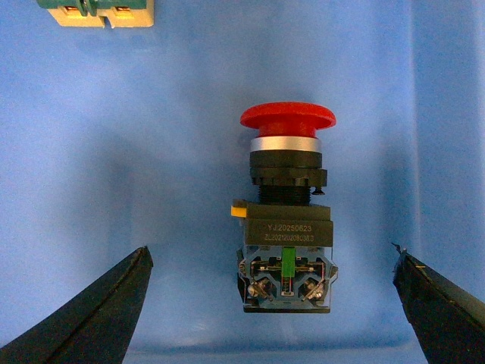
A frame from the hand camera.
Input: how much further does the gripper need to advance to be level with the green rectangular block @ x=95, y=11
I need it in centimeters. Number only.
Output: 6.8
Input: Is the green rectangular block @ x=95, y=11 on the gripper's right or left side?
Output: left
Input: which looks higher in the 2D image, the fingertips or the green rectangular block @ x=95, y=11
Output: the green rectangular block @ x=95, y=11
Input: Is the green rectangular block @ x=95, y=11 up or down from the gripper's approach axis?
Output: up
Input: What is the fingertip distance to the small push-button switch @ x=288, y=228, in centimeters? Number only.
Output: 1.0
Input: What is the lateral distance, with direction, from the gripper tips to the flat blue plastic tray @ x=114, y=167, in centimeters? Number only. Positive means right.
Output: -6.5
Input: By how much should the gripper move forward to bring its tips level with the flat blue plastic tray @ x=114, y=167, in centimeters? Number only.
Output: 4.3
